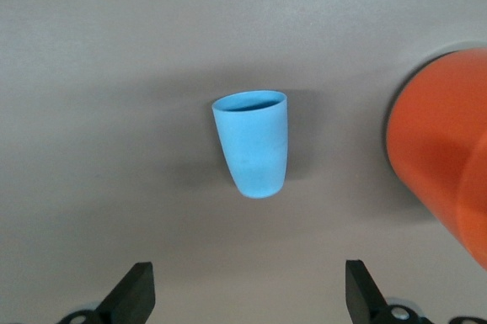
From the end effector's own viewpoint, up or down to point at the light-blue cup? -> up
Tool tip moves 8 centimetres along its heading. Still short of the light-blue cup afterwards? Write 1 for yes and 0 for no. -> 1
